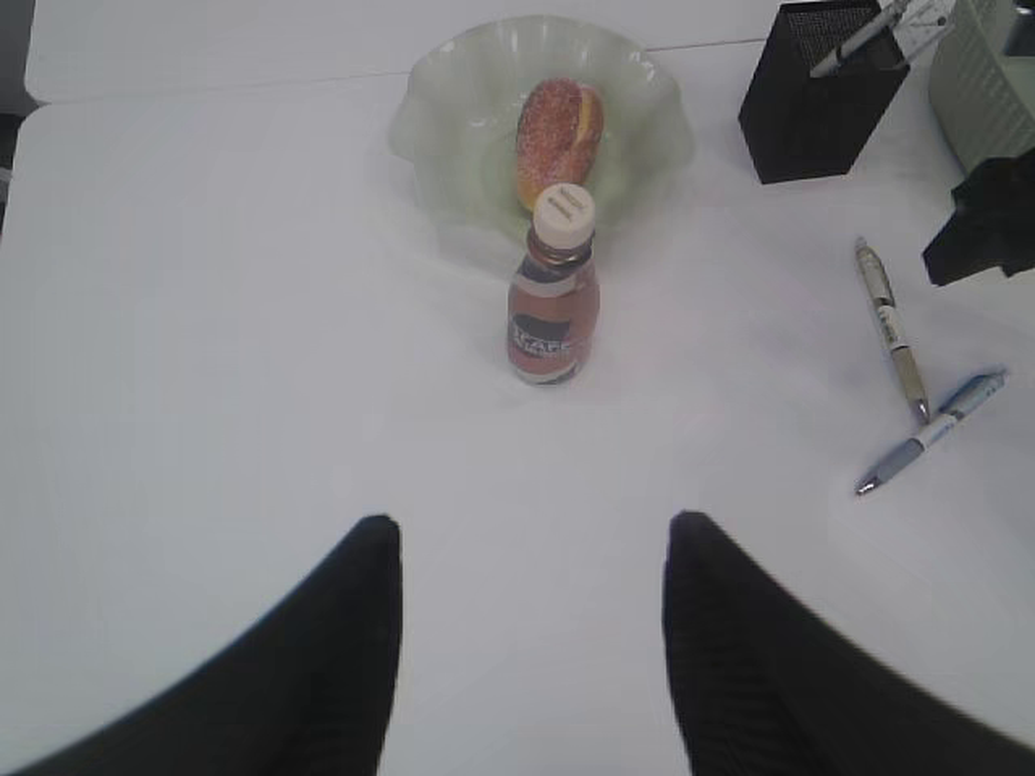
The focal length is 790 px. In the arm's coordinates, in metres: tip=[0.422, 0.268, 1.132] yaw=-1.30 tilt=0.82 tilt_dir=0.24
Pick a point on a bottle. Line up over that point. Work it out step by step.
Bottle: at (553, 291)
Spot straight below the gripper: (498, 704)
Gap right in the picture ≈ 0.025 m
Gap up in the picture ≈ 0.209 m
Picture right, in the arm's axes = (cos(yaw), sin(yaw)) = (cos(-1.30), sin(-1.30)) = (0.267, -0.964)
Picture up, in the arm's axes = (-sin(yaw), cos(yaw)) = (0.964, 0.267)
Move = gap right × picture right + gap up × picture up = 0.025 × (0.267, -0.964) + 0.209 × (0.964, 0.267) = (0.208, 0.032) m
Goal = tip + move = (0.422, 0.268) + (0.208, 0.032) = (0.630, 0.300) m
Length of the move = √(0.208² + 0.032²) = 0.210 m
Lined up before moving (within 0.02 m)? 0.210 ≥ 0.02, so no
